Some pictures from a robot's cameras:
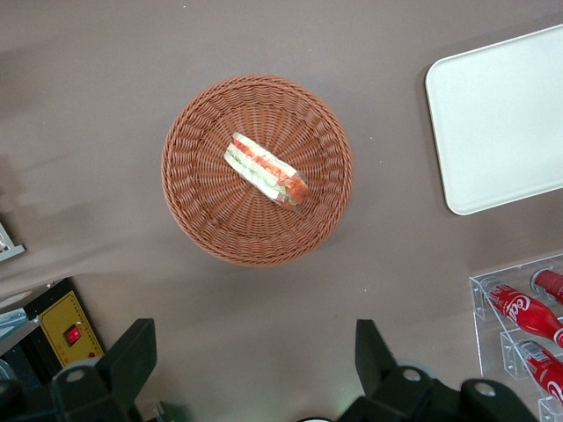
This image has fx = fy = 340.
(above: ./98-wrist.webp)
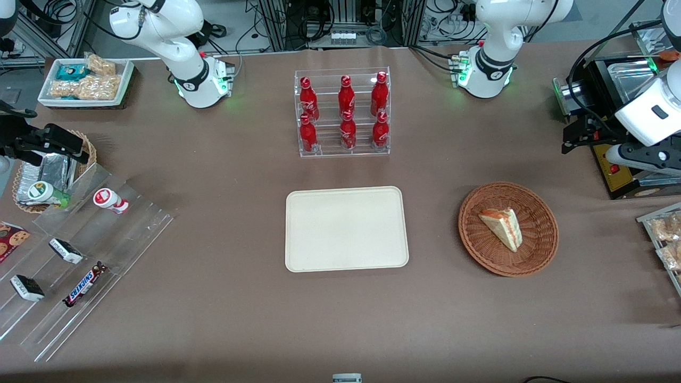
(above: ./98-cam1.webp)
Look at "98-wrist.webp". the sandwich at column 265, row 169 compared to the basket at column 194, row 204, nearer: The sandwich.
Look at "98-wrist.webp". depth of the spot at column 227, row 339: 64.2 centimetres.
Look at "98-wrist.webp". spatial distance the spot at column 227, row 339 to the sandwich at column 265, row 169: 35.3 centimetres.
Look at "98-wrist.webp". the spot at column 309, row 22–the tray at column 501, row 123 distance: 36.3 centimetres.
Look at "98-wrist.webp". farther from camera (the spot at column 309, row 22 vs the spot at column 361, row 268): The spot at column 361, row 268.
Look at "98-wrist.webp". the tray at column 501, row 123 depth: 57.4 centimetres.
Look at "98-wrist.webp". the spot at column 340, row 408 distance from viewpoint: 68.5 centimetres.
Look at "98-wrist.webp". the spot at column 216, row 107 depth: 52.2 centimetres.
